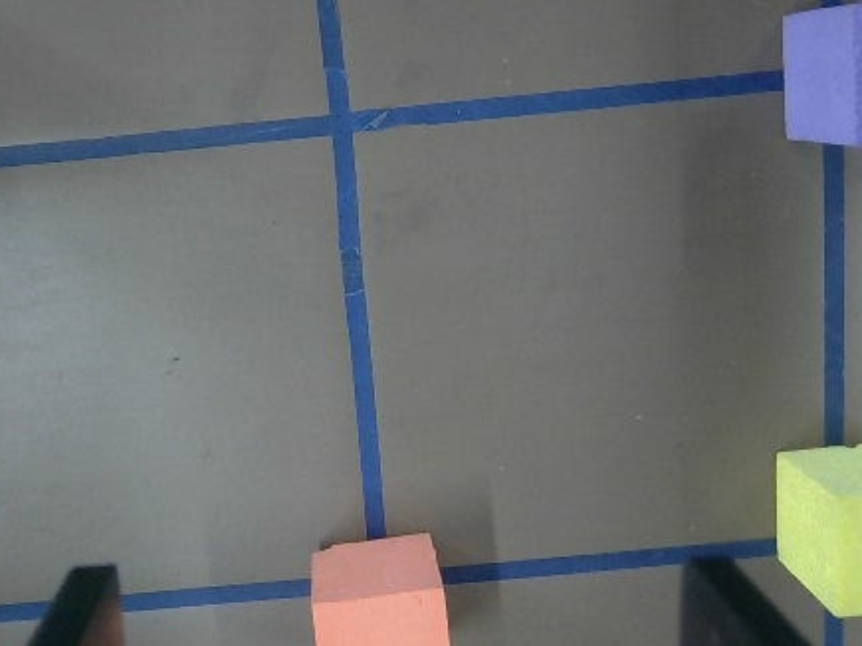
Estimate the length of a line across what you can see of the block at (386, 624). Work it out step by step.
Physical size: about 5.8 cm
Endpoints: (316, 633), (446, 618)
Apparent size = sqrt((446 - 316)^2 + (633 - 618)^2) = 131 px
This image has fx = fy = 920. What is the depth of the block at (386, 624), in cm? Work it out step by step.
Distance = focal length * physical size / apparent size = 920 * 5.8 / 131 = 40.7 cm
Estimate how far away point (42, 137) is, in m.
0.437
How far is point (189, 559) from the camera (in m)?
0.468
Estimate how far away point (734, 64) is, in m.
0.429
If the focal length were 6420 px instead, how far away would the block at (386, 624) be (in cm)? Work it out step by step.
Distance = focal length * physical size / apparent size = 6420 * 5.8 / 131 = 284.2 cm
